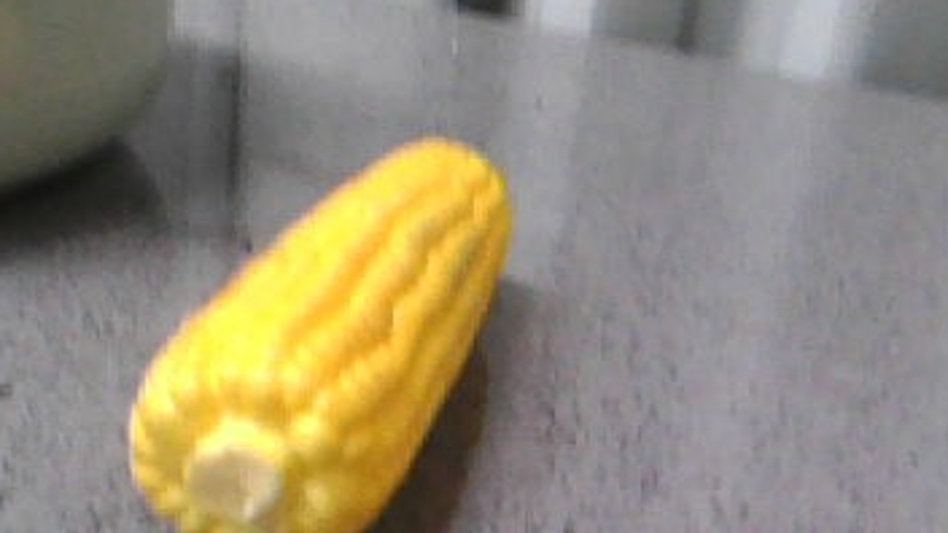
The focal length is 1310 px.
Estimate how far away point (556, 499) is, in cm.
28.4
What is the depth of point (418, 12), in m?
0.651
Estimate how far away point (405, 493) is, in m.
0.278
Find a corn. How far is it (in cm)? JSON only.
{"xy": [284, 410], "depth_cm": 22.4}
